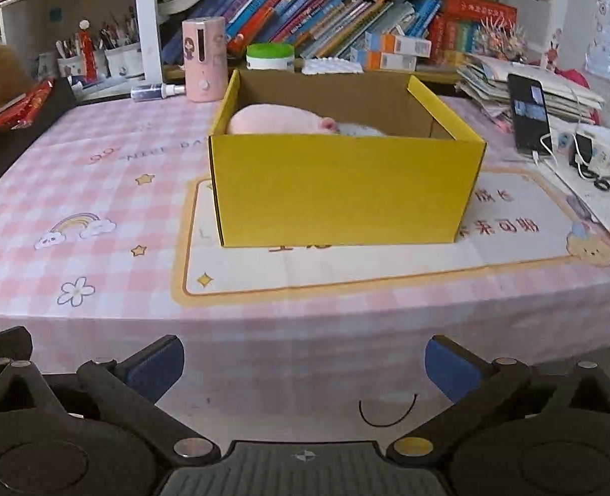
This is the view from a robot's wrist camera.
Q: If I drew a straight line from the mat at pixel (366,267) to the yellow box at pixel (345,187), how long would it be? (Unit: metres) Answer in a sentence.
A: Between the mat at pixel (366,267) and the yellow box at pixel (345,187), the distance is 0.079 m.
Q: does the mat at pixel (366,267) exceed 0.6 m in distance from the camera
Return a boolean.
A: False
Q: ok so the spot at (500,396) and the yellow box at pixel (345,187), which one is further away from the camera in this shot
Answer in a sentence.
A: Comparing the yellow box at pixel (345,187) and the spot at (500,396), the more distant object is the yellow box at pixel (345,187).
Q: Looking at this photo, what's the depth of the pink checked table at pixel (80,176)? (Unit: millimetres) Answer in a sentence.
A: In camera coordinates, the pink checked table at pixel (80,176) has a depth of 465 mm.
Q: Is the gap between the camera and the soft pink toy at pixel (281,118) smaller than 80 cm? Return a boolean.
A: True
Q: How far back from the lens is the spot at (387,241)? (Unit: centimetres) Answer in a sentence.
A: The spot at (387,241) sits 37.1 cm from the camera.
